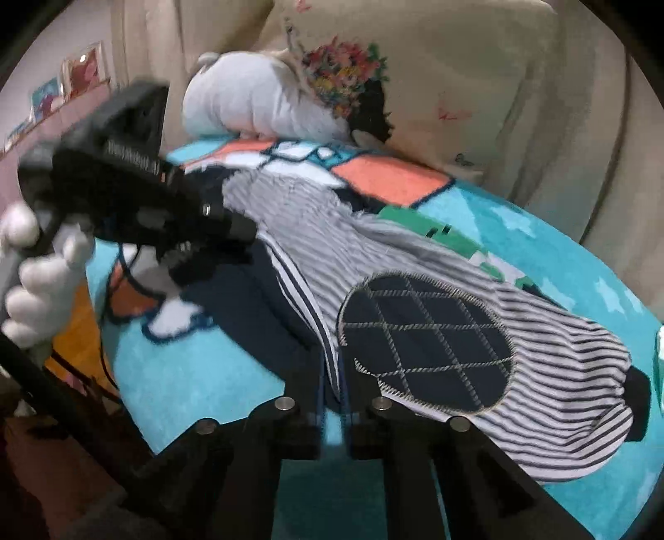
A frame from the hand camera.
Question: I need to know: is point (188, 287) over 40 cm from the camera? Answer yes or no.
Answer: No.

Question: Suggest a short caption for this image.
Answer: Robot grippers handling striped clothing

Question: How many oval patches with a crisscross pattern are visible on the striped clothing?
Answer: One

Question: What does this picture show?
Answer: Black robotic grippers reach toward striped and dark clothing lying on a bright turquoise patterned fabric, with pillows behind it.

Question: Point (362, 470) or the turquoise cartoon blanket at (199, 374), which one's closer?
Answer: Point (362, 470).

